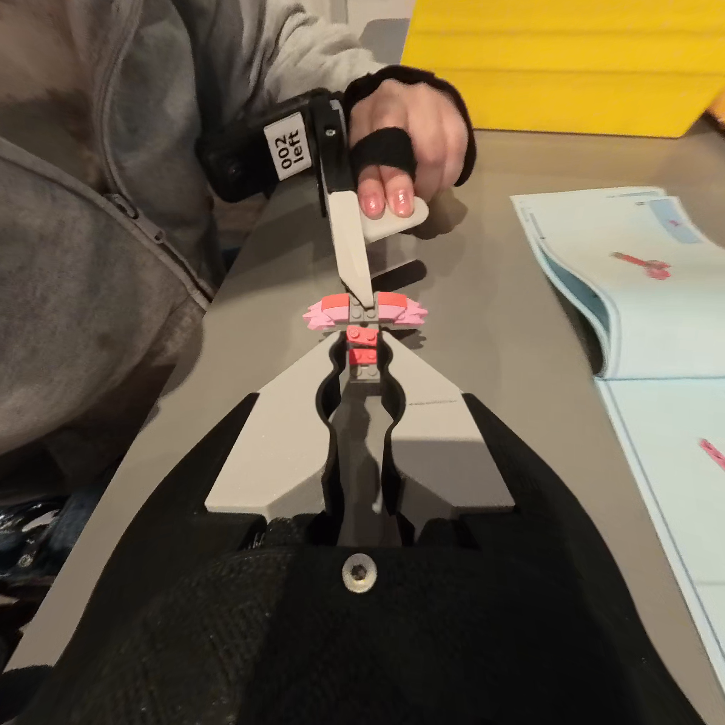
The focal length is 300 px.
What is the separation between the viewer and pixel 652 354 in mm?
170

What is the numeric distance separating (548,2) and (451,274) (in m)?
0.231

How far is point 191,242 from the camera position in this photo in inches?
9.06

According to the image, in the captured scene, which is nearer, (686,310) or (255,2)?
(686,310)

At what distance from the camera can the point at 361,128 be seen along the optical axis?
0.193m

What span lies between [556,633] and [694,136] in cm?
47.7

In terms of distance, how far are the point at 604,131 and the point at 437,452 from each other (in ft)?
1.357

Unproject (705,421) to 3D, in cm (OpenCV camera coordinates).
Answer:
(18.9, 3.2, 16.8)

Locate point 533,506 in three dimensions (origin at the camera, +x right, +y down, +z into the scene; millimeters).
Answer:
(36, 30, 64)

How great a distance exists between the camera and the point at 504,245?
0.803 ft

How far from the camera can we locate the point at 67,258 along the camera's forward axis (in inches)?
5.80

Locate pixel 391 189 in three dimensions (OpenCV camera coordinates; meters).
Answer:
(0.017, -0.100, 0.176)

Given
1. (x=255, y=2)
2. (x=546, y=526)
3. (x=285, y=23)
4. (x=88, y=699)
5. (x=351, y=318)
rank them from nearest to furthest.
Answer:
(x=88, y=699), (x=546, y=526), (x=351, y=318), (x=255, y=2), (x=285, y=23)

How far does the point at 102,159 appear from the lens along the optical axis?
16.5 cm

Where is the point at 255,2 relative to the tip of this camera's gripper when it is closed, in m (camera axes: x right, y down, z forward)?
(-0.093, -0.301, 0.112)

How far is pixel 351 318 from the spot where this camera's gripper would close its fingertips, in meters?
0.019

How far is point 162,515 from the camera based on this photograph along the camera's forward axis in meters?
0.063

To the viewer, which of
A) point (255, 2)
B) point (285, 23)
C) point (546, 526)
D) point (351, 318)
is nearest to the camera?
point (546, 526)

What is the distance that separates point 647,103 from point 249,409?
1.429 feet

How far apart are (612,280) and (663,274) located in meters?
0.038

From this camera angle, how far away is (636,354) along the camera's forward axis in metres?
0.170

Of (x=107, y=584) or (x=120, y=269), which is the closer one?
(x=107, y=584)

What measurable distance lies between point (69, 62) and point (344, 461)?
25.1 centimetres

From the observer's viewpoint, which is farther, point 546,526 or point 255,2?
point 255,2

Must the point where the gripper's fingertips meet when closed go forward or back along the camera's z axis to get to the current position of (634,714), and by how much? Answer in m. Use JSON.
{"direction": "back", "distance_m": 0.116}

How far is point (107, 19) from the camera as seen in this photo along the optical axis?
158 mm

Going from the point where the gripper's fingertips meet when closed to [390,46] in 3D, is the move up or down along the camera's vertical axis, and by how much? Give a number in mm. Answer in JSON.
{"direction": "up", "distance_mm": 466}
